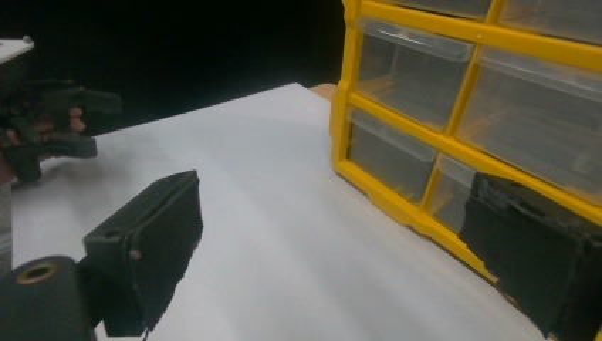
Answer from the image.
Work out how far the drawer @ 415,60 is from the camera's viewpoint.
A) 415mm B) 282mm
B
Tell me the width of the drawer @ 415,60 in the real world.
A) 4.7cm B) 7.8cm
B
